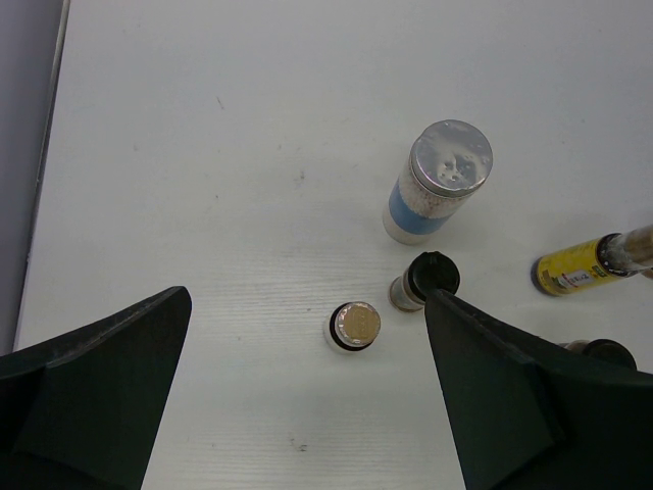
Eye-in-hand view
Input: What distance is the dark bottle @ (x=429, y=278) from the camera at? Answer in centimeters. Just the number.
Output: 30.8
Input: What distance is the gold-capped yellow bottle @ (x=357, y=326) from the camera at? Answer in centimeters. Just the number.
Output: 25.1
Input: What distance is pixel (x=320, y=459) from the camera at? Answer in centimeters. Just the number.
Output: 37.1
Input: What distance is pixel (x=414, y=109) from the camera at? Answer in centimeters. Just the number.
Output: 45.8
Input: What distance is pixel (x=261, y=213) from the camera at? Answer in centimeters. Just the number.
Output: 42.7
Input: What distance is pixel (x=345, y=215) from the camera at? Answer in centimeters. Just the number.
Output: 42.7
